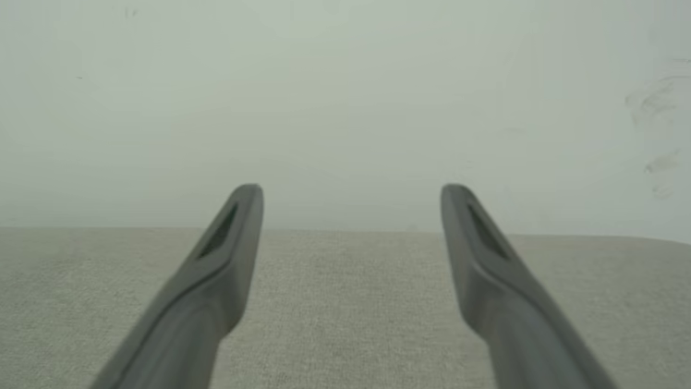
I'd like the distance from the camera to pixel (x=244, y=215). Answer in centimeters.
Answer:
roughly 9.8 centimeters
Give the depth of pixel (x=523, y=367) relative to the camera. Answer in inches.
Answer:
roughly 2.7 inches
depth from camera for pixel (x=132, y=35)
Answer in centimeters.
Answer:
roughly 65.0 centimeters
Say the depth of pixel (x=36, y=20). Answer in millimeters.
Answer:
roughly 657 millimeters
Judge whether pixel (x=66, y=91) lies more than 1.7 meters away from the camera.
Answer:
no
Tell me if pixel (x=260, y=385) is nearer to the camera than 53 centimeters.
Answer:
yes
